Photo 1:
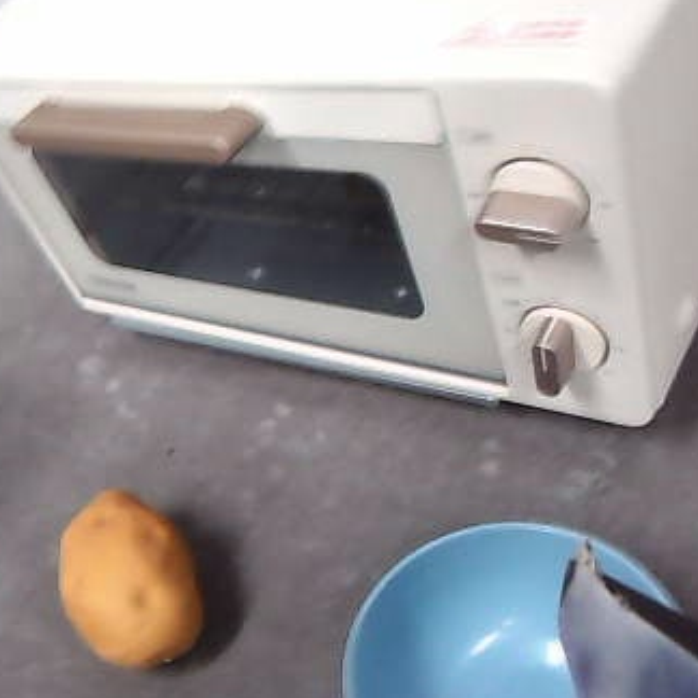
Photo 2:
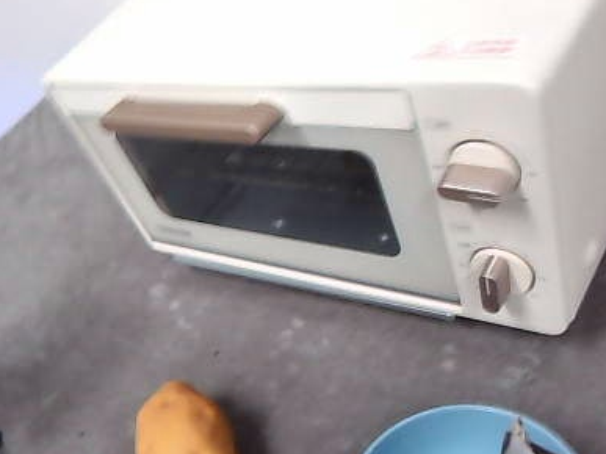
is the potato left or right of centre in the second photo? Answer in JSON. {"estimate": "left"}
